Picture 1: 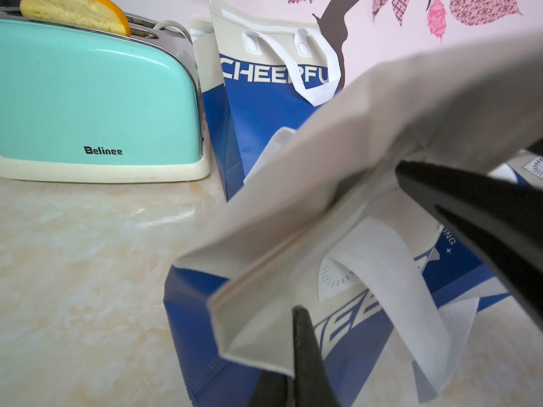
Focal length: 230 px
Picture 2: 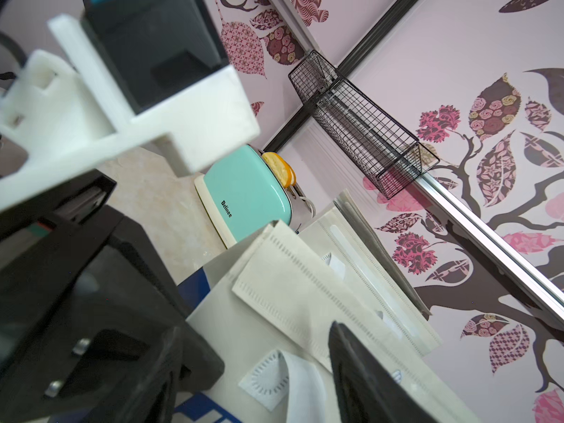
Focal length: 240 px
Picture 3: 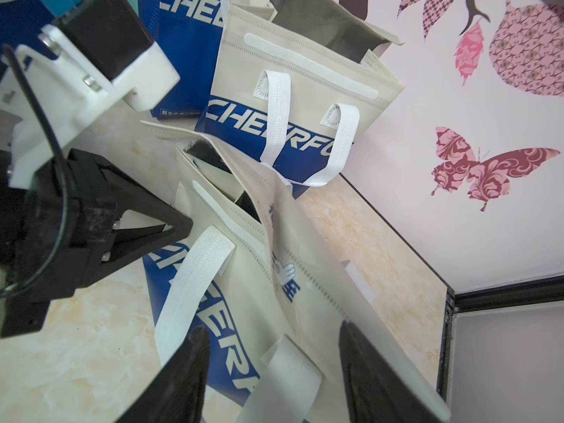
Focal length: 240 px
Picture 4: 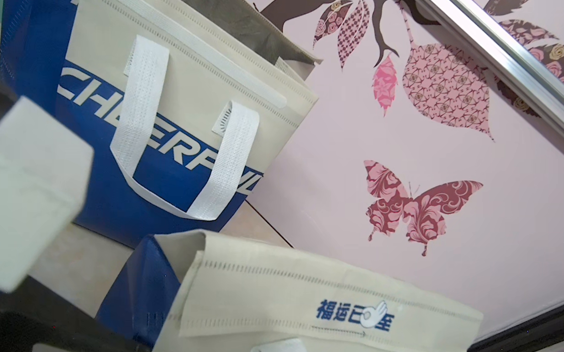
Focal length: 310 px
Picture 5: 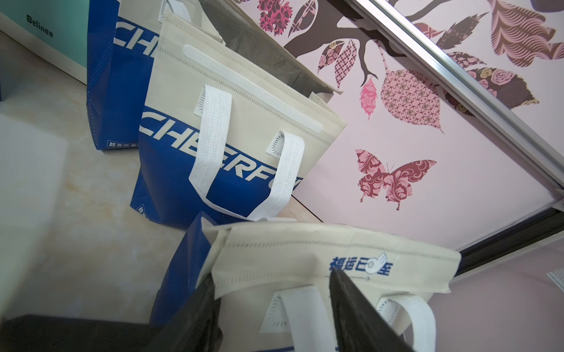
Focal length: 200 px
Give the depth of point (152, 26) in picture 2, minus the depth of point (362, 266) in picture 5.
-5.8 centimeters

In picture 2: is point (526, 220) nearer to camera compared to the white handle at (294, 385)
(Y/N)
N

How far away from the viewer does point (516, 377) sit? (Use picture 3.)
roughly 46.1 centimeters

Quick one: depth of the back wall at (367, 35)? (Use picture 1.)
roughly 44.7 centimeters

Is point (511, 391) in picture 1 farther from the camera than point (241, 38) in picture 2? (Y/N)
N

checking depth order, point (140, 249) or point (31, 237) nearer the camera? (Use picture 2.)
point (31, 237)

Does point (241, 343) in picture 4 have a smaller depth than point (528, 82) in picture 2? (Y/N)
Y

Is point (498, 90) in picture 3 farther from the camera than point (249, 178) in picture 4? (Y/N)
Y

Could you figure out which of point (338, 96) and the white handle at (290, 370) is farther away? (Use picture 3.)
point (338, 96)

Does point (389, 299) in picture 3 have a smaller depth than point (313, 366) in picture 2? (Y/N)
N

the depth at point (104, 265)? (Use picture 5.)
roughly 23.9 centimeters

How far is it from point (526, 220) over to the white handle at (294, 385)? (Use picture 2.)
roughly 57.7 centimeters

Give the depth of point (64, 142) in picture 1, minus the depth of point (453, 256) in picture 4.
-25.1 centimeters

